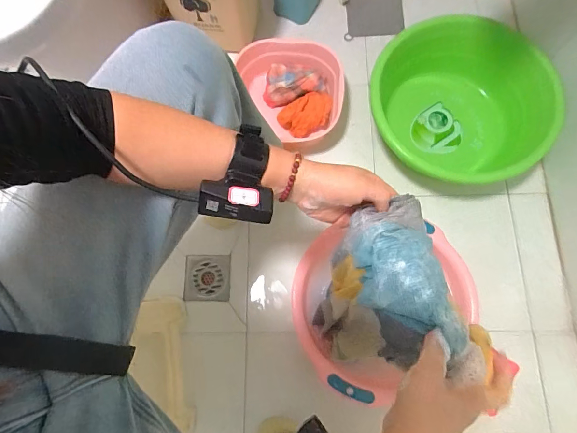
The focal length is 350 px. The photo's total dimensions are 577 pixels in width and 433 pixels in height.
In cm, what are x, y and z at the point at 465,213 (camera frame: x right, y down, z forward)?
(41.5, -0.7, 81.4)

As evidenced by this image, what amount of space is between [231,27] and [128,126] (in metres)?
0.656

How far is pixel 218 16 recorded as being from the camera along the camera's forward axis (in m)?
0.808

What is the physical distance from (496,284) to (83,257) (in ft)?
2.635

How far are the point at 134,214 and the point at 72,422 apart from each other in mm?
208

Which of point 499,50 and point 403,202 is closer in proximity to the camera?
point 403,202

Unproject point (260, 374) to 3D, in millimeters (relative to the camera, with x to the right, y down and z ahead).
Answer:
(-57, 330, 723)

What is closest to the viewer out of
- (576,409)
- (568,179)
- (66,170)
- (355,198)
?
(66,170)

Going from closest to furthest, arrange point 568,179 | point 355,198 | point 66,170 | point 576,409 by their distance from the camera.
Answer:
point 66,170 < point 355,198 < point 576,409 < point 568,179

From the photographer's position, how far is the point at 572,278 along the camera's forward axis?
0.756 metres

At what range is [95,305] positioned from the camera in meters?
0.377

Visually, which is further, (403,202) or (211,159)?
(403,202)

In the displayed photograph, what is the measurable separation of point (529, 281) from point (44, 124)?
2.966ft

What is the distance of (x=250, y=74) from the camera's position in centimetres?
92.0

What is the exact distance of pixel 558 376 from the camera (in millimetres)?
711

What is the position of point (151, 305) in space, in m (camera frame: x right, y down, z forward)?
(-0.255, 0.166, 0.648)

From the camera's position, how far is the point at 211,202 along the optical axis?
1.054 feet

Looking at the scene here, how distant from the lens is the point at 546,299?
2.471 feet

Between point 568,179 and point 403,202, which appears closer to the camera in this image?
point 403,202

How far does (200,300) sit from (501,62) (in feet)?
2.926

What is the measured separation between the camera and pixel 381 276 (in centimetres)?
35.4

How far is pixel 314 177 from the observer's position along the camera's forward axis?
1.175ft

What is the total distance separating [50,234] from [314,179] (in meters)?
0.283
